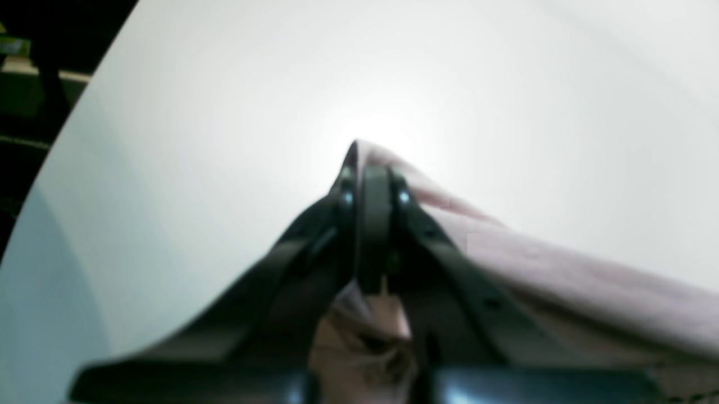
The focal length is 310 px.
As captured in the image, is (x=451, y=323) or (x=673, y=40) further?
(x=673, y=40)

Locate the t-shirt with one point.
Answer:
(561, 275)

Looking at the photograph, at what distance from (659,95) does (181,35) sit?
419 mm

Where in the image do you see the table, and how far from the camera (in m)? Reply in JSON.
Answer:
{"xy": [224, 139], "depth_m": 0.219}

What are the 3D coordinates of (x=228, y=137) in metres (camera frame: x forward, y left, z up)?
(0.220, 0.099, 0.049)

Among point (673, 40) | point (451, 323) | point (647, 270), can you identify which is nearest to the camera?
point (451, 323)

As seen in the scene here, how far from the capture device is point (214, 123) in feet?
0.731

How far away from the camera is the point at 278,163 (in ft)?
0.709

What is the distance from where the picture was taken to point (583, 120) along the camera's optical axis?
0.251 m

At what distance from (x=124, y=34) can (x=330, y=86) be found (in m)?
0.174

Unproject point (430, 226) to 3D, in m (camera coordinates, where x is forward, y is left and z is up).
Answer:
(0.092, -0.020, -0.006)

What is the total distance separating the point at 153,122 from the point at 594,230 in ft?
1.075

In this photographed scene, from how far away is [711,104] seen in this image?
272 mm

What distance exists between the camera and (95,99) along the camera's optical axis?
0.223 m

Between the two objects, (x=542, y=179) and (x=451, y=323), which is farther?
(x=542, y=179)

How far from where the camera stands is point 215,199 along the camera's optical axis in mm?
203

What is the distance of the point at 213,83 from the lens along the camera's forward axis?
0.773 ft

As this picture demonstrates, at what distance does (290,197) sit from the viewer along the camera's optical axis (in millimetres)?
208

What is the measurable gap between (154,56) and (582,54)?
371 millimetres
